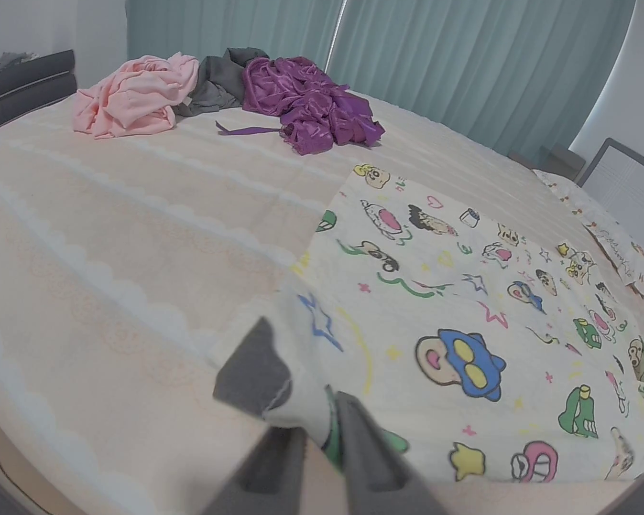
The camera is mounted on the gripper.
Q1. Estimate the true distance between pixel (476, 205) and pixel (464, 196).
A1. 2.5 cm.

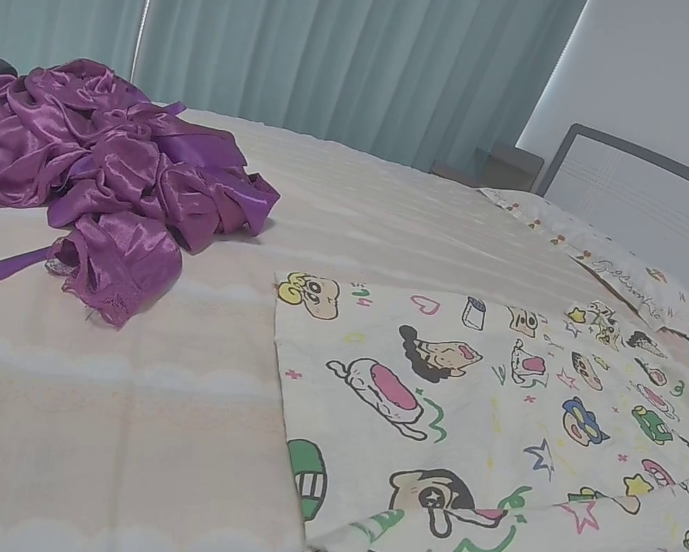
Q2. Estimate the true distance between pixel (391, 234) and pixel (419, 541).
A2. 36.9 cm.

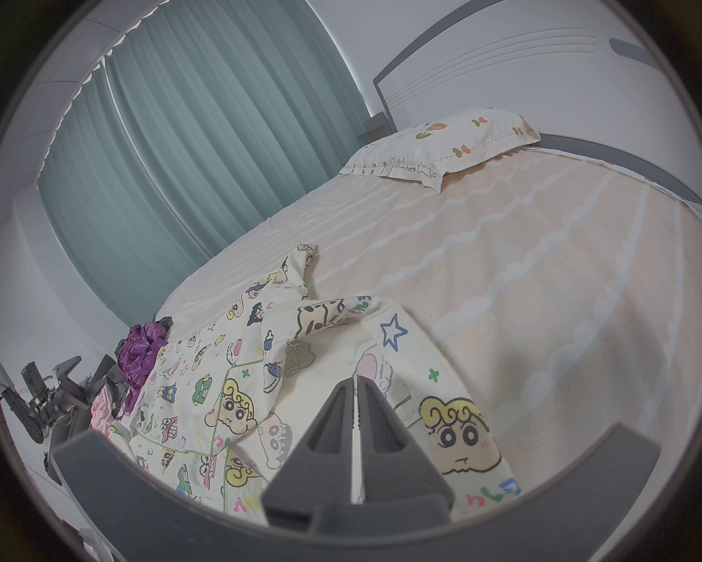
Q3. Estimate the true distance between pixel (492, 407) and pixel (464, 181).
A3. 34.6 cm.

